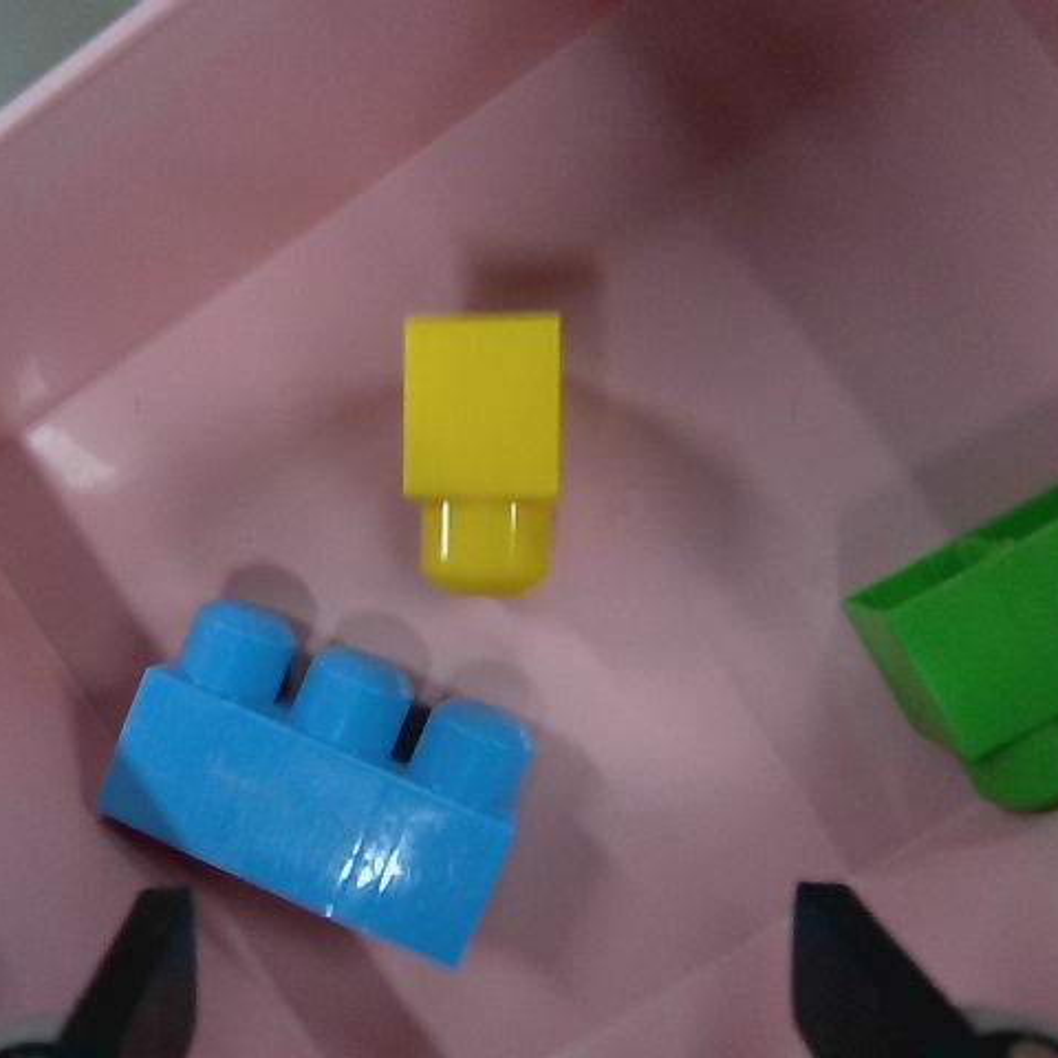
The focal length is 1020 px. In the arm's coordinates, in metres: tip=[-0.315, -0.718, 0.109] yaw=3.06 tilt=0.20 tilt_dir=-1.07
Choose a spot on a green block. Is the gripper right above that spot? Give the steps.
Green block: at (990, 638)
Going straight down, the gripper lands at: (515, 795)
Offset right in the picture ≈ 0.105 m
Offset up in the picture ≈ 0.037 m
Picture right, in the arm's axes = (cos(yaw), sin(yaw)) = (cos(3.06), sin(3.06)) = (-0.997, 0.082)
Picture up, in the arm's axes = (-sin(yaw), cos(yaw)) = (-0.082, -0.997)
Move = offset right × picture right + offset up × picture up = 0.105 × (-0.997, 0.082) + 0.037 × (-0.082, -0.997) = (-0.108, -0.028) m
New position = tip + move = (-0.315, -0.718) + (-0.108, -0.028) = (-0.423, -0.746) m
Length of the move = √((-0.108)² + (-0.028)²) = 0.112 m
Lined up (within 0.02 m)? 0.112 ≥ 0.02, so no
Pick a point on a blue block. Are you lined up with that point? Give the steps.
Blue block: at (289, 794)
Going straight down, the gripper lands at: (515, 795)
Offset right in the picture ≈ -0.054 m
Offset up in the picture ≈ 0.001 m
Picture right, in the arm's axes = (cos(yaw), sin(yaw)) = (cos(3.06), sin(3.06)) = (-0.997, 0.082)
Picture up, in the arm's axes = (-sin(yaw), cos(yaw)) = (-0.082, -0.997)
Move = offset right × picture right + offset up × picture up = -0.054 × (-0.997, 0.082) + 0.001 × (-0.082, -0.997) = (0.054, -0.005) m
New position = tip + move = (-0.315, -0.718) + (0.054, -0.005) = (-0.261, -0.723) m
Length of the move = √(0.054² + (-0.005)²) = 0.054 m
Lined up (within 0.02 m)? 0.054 ≥ 0.02, so no
